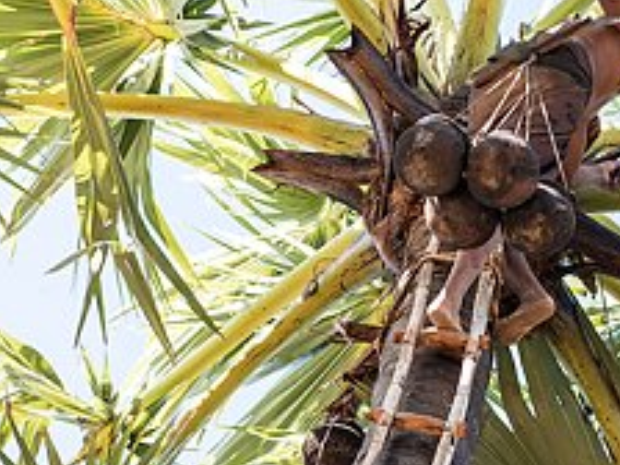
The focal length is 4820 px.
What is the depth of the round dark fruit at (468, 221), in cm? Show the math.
Endpoints: (429, 221), (498, 221)
True size ≈ 14.4 cm
Size in the image = 498 - 429 = 69 px
Depth = focal length * true size / size in the image = 4820 * 14.4 / 69 = 1005.9 cm
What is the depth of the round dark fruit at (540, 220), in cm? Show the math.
Endpoints: (571, 197), (518, 252)
True size ≈ 16.0 cm
Size in the image = sqrt((571 - 518)^2 + (252 - 197)^2) = 76 px
Depth = focal length * true size / size in the image = 4820 * 16.0 / 76 = 1014.7 cm
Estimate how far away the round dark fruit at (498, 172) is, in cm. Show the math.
Endpoints: (502, 130), (502, 213)
True size ≈ 17.1 cm
Size in the image = 213 - 130 = 83 px
Depth = focal length * true size / size in the image = 4820 * 17.1 / 83 = 993.0 cm
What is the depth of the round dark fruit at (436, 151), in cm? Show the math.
Endpoints: (431, 114), (431, 199)
True size ≈ 17.4 cm
Size in the image = 199 - 114 = 85 px
Depth = focal length * true size / size in the image = 4820 * 17.4 / 85 = 986.7 cm
